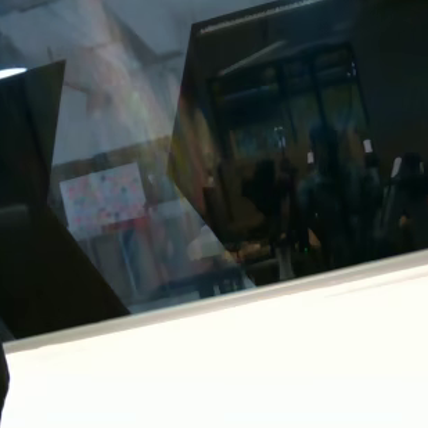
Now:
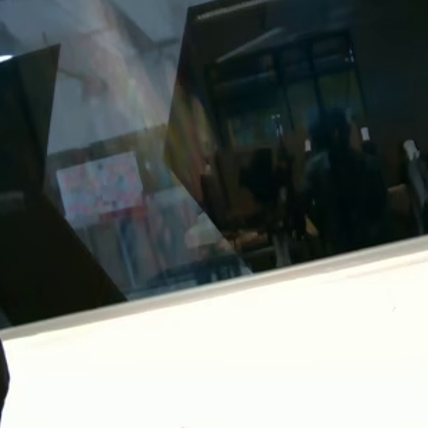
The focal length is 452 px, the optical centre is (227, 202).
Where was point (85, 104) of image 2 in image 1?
[89, 117]
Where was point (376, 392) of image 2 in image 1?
[379, 406]
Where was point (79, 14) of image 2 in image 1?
[84, 29]
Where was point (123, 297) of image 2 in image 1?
[126, 309]
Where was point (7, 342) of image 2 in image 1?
[8, 351]
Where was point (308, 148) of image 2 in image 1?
[310, 160]
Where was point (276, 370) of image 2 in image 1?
[279, 383]
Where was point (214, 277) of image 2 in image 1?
[216, 290]
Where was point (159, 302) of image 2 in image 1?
[162, 314]
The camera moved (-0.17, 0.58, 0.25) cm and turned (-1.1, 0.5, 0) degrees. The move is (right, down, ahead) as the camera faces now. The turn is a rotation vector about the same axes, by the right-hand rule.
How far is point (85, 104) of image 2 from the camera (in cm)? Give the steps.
Same point in image 1: (89, 117)
Lens distortion: small
Without the rotation = (89, 117) rotated by (1.1, -0.5, 0) degrees = (84, 108)
Parallax in y = 108 - 104 = 4 px, too small to triangulate
Depth by eye ≈ 66.6 cm
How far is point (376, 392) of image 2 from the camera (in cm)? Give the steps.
Same point in image 1: (379, 406)
Lens distortion: small
Without the rotation = (379, 406) rotated by (1.1, -0.5, 0) degrees = (373, 395)
Parallax in x = 373 - 376 = -3 px, too small to triangulate
Depth by eye ≈ 66.9 cm
